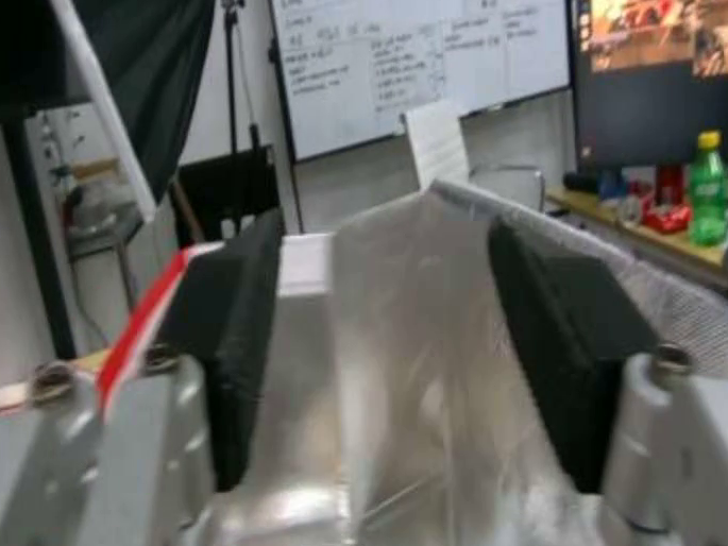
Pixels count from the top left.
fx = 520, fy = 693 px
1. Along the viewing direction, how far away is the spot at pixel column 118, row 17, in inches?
approximately 43.0 in
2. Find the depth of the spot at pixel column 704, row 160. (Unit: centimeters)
approximately 97.8 cm
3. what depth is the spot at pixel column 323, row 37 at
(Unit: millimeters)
approximately 2421 mm
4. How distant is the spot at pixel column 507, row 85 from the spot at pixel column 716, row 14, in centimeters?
approximately 171.8 cm
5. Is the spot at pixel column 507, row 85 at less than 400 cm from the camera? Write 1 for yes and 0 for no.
1
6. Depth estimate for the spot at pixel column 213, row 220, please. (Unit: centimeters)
approximately 269.8 cm
